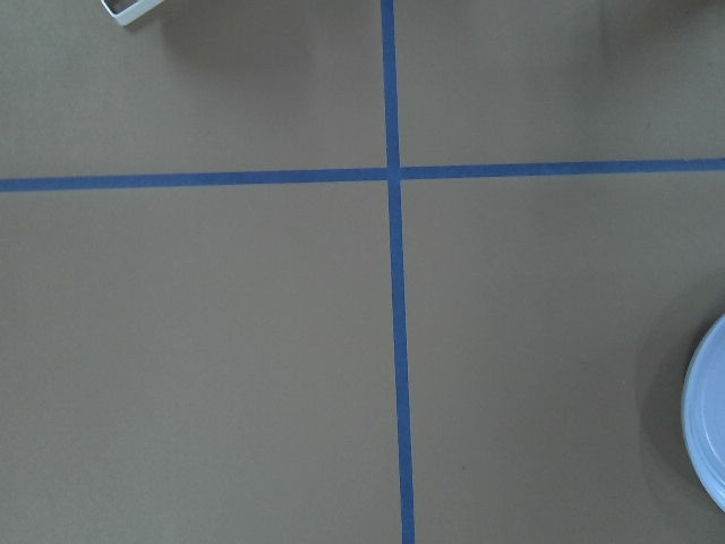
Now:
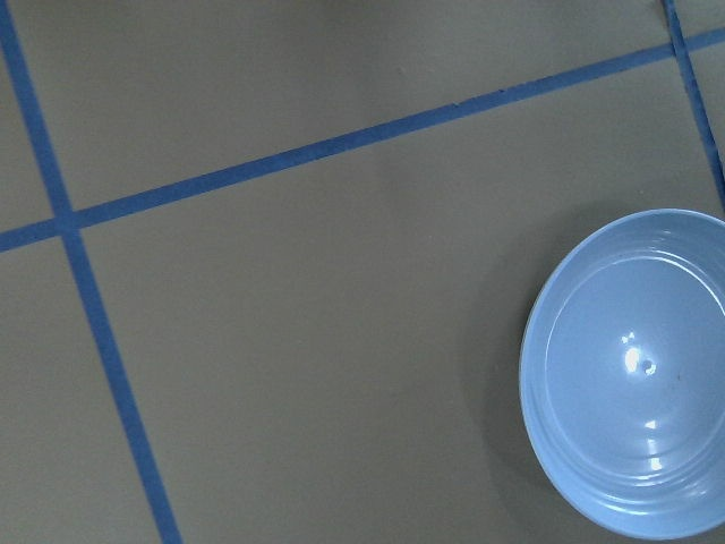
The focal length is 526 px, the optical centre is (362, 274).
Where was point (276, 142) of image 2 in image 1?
[547, 154]
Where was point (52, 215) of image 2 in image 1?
[386, 166]
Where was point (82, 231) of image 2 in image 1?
[402, 181]
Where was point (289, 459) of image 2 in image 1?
[492, 382]
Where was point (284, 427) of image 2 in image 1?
[495, 358]
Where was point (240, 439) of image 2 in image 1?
[463, 356]
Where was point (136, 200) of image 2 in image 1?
[441, 170]
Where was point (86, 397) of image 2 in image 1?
[372, 293]
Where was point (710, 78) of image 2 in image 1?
out of view
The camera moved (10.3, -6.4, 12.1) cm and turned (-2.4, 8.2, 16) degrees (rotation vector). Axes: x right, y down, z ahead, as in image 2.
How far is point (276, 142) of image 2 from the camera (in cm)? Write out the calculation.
Same point in image 1: (547, 154)
Lens distortion: small
With the camera's turn undone = (547, 154) rotated by (2.4, -8.2, -16) degrees = (427, 100)
Shift in x = 427 - 276 = 151 px
Pixels from centre = 427 - 362 = 65 px
Depth = (focal length × move right - pixels from centre × move ahead) / shift = (526 × 10.3 - 65 × 12.1) / 151 = (5417.8 - 786.5) / 151 = 4631.3 / 151 = 30.7 cm
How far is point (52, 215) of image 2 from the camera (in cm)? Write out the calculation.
Same point in image 1: (386, 166)
Lens distortion: small
With the camera's turn undone = (386, 166) rotated by (2.4, -8.2, -16) degrees = (277, 150)
Shift in x = 277 - 52 = 225 px
Pixels from centre = 277 - 362 = -85 px
Depth = (focal length × move right - pixels from centre × move ahead) / shift = (526 × 10.3 - (-85) × 12.1) / 225 = (5417.8 - (-1028.5)) / 225 = 6446.3 / 225 = 28.7 cm
